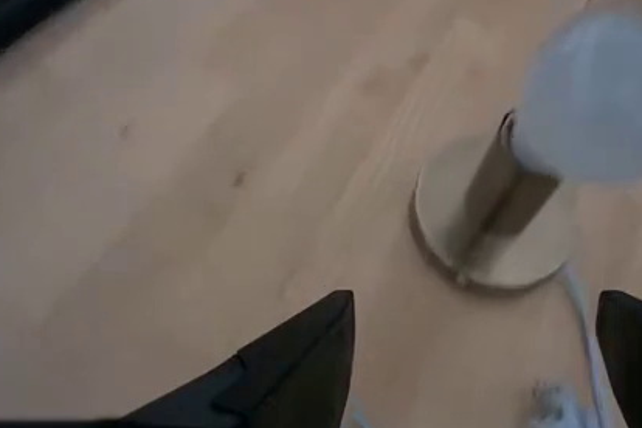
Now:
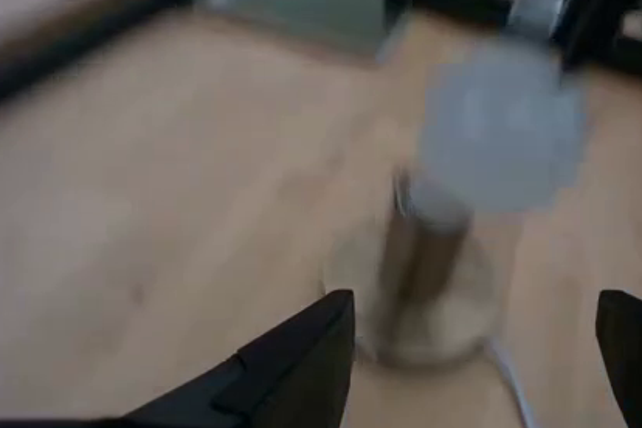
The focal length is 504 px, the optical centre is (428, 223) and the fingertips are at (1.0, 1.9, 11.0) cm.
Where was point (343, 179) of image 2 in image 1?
[426, 79]
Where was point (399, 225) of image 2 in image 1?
[499, 153]
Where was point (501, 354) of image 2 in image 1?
[571, 276]
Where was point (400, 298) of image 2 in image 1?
[483, 226]
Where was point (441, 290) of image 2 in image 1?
[525, 226]
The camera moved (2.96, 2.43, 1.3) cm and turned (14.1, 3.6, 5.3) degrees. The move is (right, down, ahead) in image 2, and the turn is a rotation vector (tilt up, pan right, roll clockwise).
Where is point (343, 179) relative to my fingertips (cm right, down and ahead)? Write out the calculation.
Match in image 1: (426, 79)
Lens distortion: small
Without the rotation = (426, 79) rotated by (-14.1, -3.6, -5.3) degrees = (388, 209)
Shift in x = 388 - 343 = 45 px
Pixels from centre = 388 - 428 = -40 px
Depth = (focal length * move right - pixels from centre * move ahead) / shift = (504 * 2.96 - (-40) * 1.3) / 45 = (1491.84 - (-52)) / 45 = 1543.84 / 45 = 34.3 cm
Right of the camera = (x - centre x) * depth / focal length = (343 - 428) * 34.3 / 504 = -5.8 cm
Down from the camera = (y - centre y) * depth / focal length = (179 - 223) * 34.3 / 504 = -3.0 cm
Offset = (right, down, depth) - fingertips = (-5.8, -3.0, 34.3) - (1.0, 1.9, 11.0) = (-6.8, -4.9, 23.3) cm
Would the fingertips close on that exact spot? no
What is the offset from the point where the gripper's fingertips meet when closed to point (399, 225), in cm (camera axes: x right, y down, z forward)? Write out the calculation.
Match in image 1: (499, 153)
Lens distortion: small
Without the rotation = (499, 153) rotated by (-14.1, -3.6, -5.3) degrees = (466, 273)
Shift in x = 466 - 399 = 67 px
Pixels from centre = 466 - 428 = 38 px
Depth = (focal length * move right - pixels from centre * move ahead) / shift = (504 * 2.96 - 38 * 1.3) / 67 = (1491.84 - 49.4) / 67 = 1442.44 / 67 = 21.5 cm
Right of the camera = (x - centre x) * depth / focal length = (399 - 428) * 21.5 / 504 = -1.2 cm
Down from the camera = (y - centre y) * depth / focal length = (225 - 223) * 21.5 / 504 = 0.1 cm
Offset = (right, down, depth) - fingertips = (-1.2, 0.1, 21.5) - (1.0, 1.9, 11.0) = (-2.2, -1.8, 10.5) cm
Would the fingertips close on that exact spot? no
